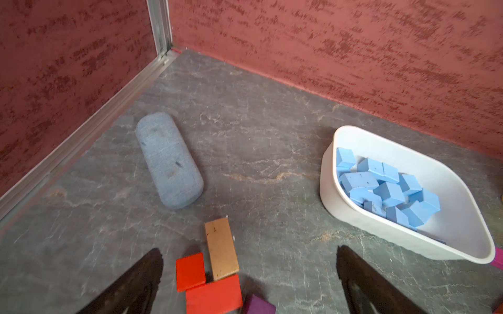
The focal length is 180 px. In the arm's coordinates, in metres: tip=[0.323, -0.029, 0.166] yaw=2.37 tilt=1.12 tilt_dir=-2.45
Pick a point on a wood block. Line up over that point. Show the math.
Wood block: pixel (221, 247)
Going straight down, the gripper lands at: (225, 276)
Gap right in the picture ≈ -0.006 m
Gap up in the picture ≈ 0.026 m
Picture right, in the arm's axes = (cos(yaw), sin(yaw)) = (cos(2.37), sin(2.37)) = (-0.717, 0.697)
Picture up, in the arm's axes = (-sin(yaw), cos(yaw)) = (-0.697, -0.717)
Move = gap right × picture right + gap up × picture up = -0.006 × (-0.717, 0.697) + 0.026 × (-0.697, -0.717) = (-0.014, -0.023) m
Goal = tip + move = (0.323, -0.029) + (-0.014, -0.023) = (0.309, -0.052) m
Distance to move = √((-0.014)² + (-0.023)²) = 0.027 m
Already lined up (within 0.02 m)? 0.027 ≥ 0.02, so no
